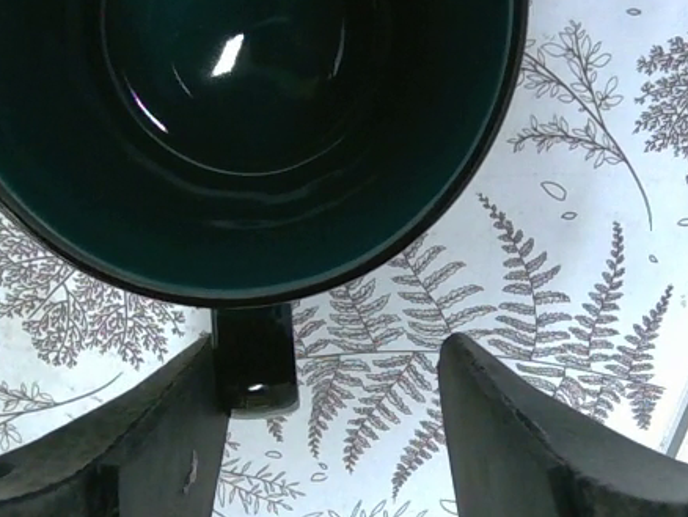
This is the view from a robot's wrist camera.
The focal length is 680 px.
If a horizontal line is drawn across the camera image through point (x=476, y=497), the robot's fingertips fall above it.
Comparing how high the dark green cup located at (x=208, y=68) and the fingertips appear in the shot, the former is higher.
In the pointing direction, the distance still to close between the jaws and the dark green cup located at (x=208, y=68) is 6 cm.
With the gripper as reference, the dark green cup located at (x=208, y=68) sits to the left.
